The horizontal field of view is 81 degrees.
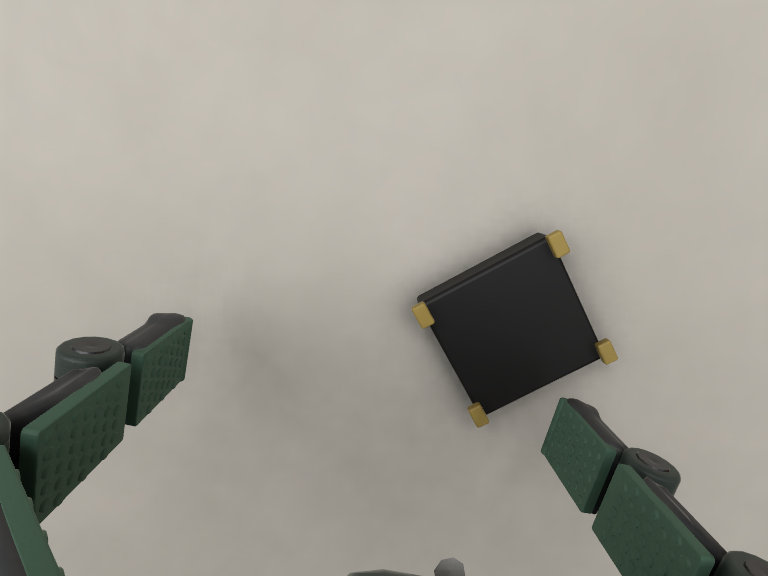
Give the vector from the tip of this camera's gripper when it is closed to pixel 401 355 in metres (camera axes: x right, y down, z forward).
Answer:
(0.011, -0.007, 0.035)

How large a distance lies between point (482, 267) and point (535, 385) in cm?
5.7

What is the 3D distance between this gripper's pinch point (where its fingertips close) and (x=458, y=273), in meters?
0.062

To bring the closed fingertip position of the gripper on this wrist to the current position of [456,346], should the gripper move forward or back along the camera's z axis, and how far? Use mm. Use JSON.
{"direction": "forward", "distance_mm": 20}

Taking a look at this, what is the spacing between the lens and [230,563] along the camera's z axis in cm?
22.9

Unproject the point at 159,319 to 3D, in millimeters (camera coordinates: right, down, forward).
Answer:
(-75, 10, 149)

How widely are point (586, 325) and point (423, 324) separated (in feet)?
0.226

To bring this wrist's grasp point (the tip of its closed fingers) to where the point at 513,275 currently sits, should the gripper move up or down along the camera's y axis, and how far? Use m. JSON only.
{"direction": "up", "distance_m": 0.042}

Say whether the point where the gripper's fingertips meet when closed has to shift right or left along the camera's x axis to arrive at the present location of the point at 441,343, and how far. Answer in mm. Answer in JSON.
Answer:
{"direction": "right", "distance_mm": 27}

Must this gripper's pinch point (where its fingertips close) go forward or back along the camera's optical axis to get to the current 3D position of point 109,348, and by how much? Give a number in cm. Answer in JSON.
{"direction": "back", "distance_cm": 4.6}

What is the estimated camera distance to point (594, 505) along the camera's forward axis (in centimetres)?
14.3

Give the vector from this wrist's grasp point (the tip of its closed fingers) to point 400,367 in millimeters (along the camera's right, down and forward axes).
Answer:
(11, -1, 37)

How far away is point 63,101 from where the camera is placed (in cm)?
17.3

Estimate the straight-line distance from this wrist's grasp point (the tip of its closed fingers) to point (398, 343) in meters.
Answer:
0.037

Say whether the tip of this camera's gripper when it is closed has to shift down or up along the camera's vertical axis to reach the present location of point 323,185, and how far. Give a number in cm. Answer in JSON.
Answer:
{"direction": "up", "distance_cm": 7.9}

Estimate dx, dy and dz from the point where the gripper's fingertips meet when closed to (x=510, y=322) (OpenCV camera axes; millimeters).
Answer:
(56, -23, 18)

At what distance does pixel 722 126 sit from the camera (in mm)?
182

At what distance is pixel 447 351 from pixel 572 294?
0.185ft

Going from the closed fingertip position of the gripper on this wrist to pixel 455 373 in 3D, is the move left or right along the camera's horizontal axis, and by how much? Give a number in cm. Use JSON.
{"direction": "right", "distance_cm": 3.6}

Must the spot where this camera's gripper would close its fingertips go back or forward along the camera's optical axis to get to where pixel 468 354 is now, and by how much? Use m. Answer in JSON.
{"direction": "forward", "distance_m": 0.021}
